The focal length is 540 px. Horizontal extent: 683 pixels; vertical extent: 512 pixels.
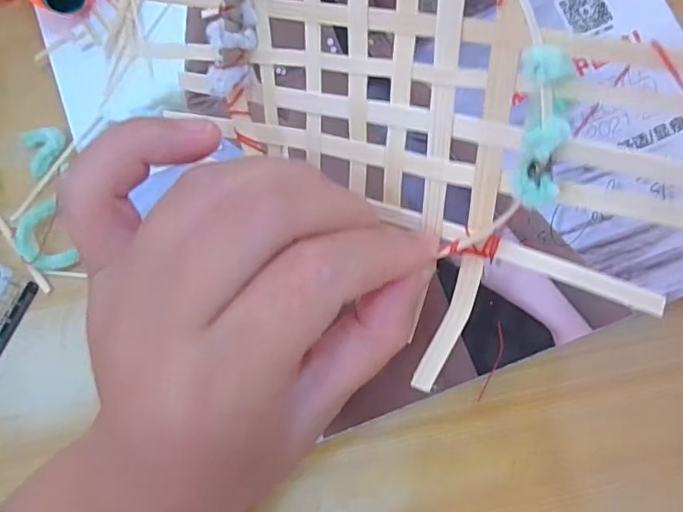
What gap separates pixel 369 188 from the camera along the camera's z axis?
0.563ft

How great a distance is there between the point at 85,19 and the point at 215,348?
0.816 feet

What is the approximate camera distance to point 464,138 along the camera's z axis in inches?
5.72

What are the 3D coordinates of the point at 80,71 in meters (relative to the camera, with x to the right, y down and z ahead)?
(-0.128, -0.092, 0.301)

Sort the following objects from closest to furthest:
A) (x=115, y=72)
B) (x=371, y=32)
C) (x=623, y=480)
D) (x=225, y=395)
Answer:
(x=225, y=395), (x=371, y=32), (x=623, y=480), (x=115, y=72)

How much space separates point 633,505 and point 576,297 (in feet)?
0.299

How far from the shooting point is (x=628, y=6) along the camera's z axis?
24.0 centimetres

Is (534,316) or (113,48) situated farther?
(113,48)

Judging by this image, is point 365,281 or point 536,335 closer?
point 365,281

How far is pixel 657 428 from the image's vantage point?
0.208 meters

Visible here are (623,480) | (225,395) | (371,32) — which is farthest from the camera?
(623,480)

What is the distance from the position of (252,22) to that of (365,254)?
0.265 feet

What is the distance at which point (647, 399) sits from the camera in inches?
8.31

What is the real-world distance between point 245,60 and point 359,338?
92 millimetres

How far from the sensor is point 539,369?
22.2 cm

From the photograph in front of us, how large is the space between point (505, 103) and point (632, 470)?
16.9 centimetres

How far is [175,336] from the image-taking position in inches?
5.14

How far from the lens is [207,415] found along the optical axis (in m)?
0.130

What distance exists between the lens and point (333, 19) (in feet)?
0.510

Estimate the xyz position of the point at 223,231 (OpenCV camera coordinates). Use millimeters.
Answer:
(-27, -5, 137)

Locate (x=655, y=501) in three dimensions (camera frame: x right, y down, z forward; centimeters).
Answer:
(13.2, 10.3, 20.1)

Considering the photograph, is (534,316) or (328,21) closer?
(328,21)

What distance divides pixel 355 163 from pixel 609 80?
0.146 meters
